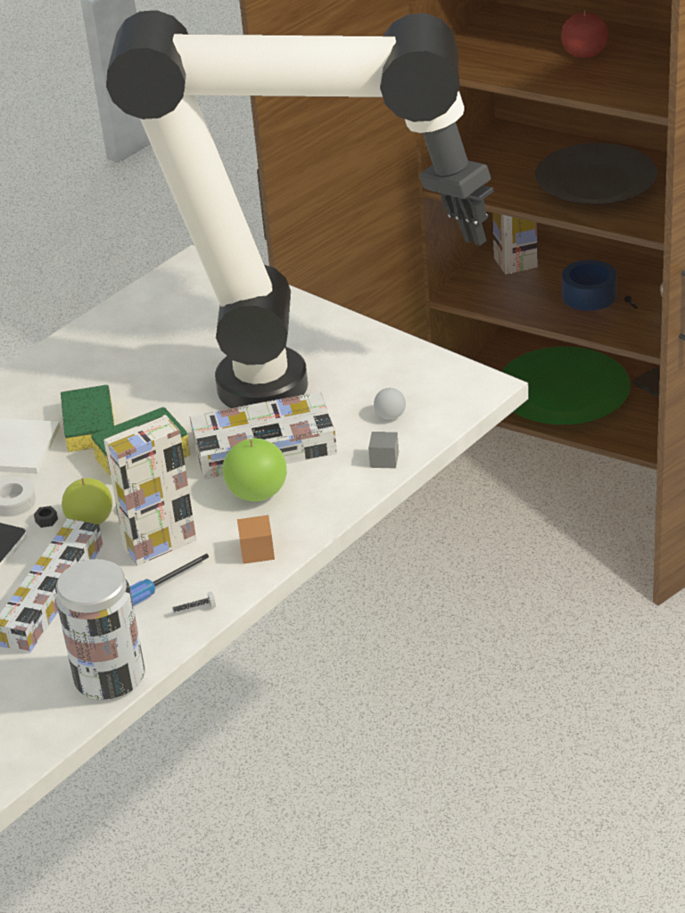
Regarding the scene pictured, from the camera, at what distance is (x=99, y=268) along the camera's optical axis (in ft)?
14.637

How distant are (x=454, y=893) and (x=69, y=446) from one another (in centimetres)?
93.7

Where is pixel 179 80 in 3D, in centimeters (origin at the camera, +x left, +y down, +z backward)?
(19.5, -45.0, -235.0)

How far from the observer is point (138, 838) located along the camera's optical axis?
310.5 centimetres

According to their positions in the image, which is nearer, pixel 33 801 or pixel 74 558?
pixel 33 801

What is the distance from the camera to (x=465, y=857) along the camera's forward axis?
9.929 ft

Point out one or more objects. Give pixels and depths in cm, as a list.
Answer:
- ball (390, 403): 258.6 cm

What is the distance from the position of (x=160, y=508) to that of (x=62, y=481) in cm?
22.8

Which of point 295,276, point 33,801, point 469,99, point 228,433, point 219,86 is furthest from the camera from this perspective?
point 469,99

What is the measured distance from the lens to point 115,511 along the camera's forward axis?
250.3 centimetres

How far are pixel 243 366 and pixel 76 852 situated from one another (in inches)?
36.31

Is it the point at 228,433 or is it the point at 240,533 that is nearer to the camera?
the point at 240,533

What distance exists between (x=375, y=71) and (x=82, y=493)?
632 mm

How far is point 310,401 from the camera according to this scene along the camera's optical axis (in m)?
2.593

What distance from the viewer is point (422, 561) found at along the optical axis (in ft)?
11.751

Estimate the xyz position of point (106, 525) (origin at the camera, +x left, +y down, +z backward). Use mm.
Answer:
(298, 87, -2482)

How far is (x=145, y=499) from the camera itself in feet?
7.766

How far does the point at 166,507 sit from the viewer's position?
7.845 feet
